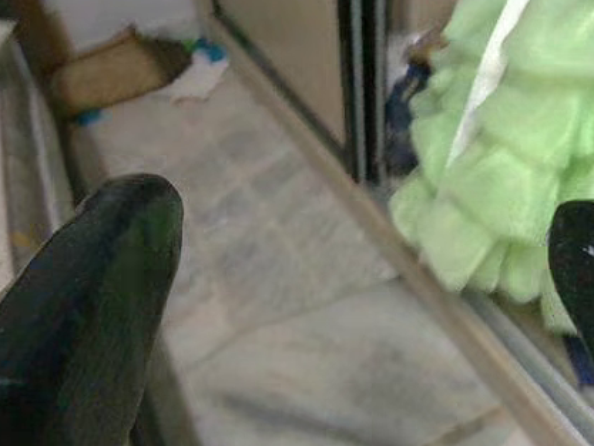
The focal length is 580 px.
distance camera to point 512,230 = 58.3 centimeters
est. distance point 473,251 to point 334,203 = 51.3 centimeters
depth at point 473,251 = 63.9 centimeters
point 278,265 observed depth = 104.1 centimeters
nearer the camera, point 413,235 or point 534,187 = Point 534,187
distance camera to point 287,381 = 90.3 centimeters
